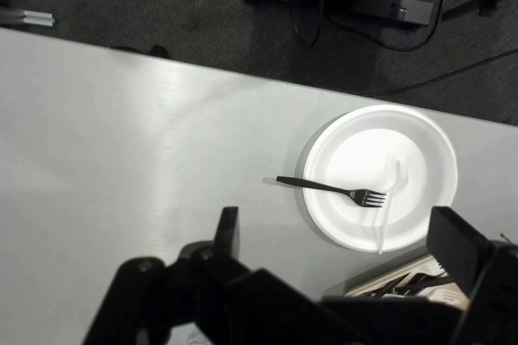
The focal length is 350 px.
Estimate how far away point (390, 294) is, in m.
0.567
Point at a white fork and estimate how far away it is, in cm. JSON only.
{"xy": [386, 220], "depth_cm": 55.2}
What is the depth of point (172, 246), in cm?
56.2
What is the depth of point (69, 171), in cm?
53.0
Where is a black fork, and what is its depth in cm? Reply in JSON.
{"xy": [331, 189], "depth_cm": 52.5}
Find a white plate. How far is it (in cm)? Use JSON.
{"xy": [363, 149], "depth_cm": 53.0}
